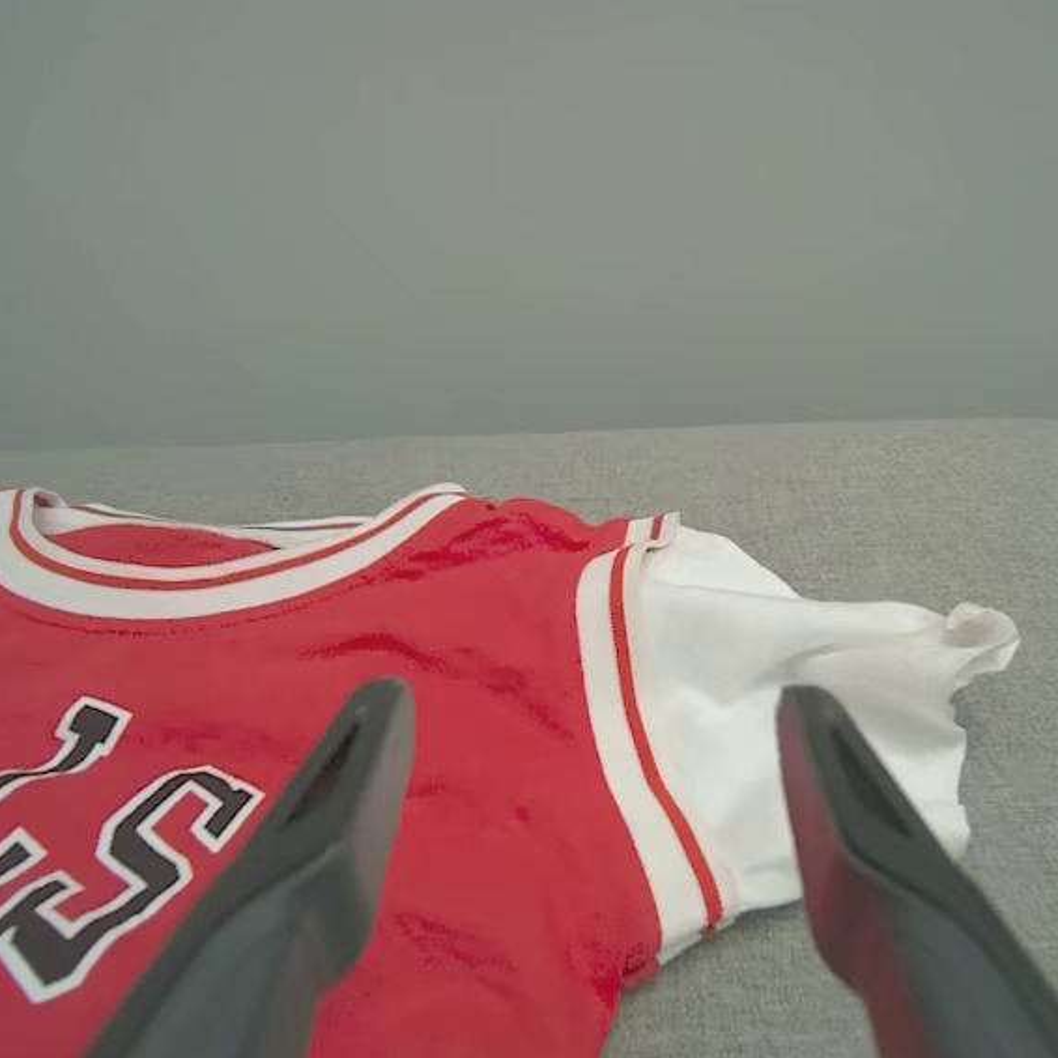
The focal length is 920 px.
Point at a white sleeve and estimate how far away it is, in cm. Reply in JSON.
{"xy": [718, 634], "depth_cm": 23.2}
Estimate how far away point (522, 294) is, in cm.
53.3
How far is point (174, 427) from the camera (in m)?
0.598
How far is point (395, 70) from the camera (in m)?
0.460
